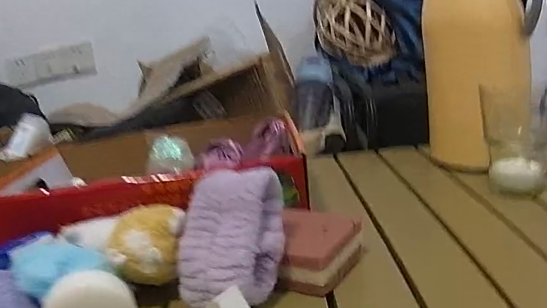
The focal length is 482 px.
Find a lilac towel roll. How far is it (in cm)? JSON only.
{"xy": [234, 244], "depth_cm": 29.9}
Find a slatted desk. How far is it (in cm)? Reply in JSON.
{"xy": [430, 234], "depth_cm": 37.2}
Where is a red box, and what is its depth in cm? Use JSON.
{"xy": [101, 203], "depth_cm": 43.3}
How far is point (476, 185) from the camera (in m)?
0.45
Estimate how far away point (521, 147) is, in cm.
39.3
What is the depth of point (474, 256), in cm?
32.3
